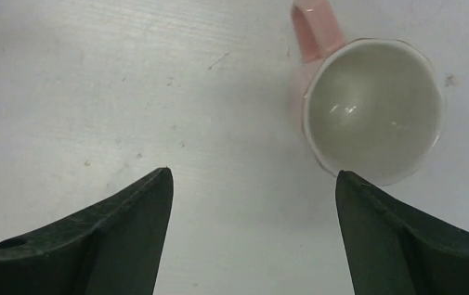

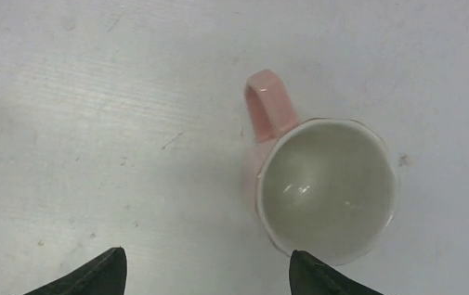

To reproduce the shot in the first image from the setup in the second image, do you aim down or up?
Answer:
Down
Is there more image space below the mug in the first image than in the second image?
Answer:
Yes
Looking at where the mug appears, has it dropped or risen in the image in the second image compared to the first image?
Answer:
Dropped
